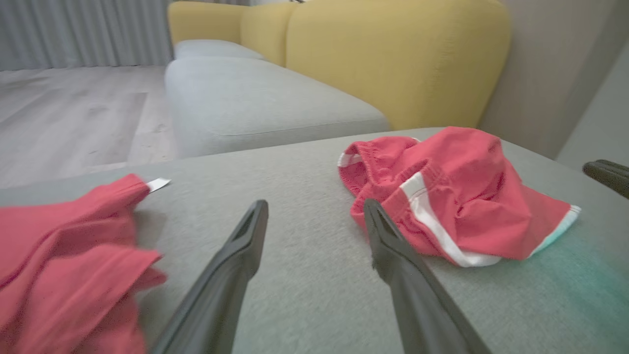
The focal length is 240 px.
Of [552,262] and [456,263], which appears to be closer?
[456,263]

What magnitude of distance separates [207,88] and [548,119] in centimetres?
99.4

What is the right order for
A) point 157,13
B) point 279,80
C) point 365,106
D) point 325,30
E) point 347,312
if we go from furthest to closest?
point 157,13
point 325,30
point 279,80
point 365,106
point 347,312

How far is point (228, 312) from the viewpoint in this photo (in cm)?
6.3

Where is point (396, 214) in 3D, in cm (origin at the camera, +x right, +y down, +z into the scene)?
(6.4, 2.1, 18.8)

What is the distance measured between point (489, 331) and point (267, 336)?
147mm

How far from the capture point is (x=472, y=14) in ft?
1.886

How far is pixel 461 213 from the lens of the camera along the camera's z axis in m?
0.193

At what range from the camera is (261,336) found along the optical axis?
13.9cm

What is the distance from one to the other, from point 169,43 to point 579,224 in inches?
143.45

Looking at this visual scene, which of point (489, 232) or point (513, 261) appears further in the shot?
point (513, 261)

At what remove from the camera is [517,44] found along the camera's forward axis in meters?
0.686

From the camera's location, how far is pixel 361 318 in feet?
0.505

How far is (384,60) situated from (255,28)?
1523mm

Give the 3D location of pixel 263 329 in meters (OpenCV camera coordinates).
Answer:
(-0.031, 0.085, 0.142)

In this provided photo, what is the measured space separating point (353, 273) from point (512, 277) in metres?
0.137

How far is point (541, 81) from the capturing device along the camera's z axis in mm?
654

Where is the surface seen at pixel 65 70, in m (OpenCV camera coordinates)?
(-2.547, -1.205, 2.304)

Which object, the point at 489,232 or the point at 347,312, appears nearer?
the point at 347,312

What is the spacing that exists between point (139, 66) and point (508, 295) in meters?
3.609

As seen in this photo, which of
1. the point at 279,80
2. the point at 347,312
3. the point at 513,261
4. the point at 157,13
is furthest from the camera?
the point at 157,13

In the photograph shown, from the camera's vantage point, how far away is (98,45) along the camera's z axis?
8.111 feet

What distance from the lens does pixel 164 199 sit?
235 millimetres
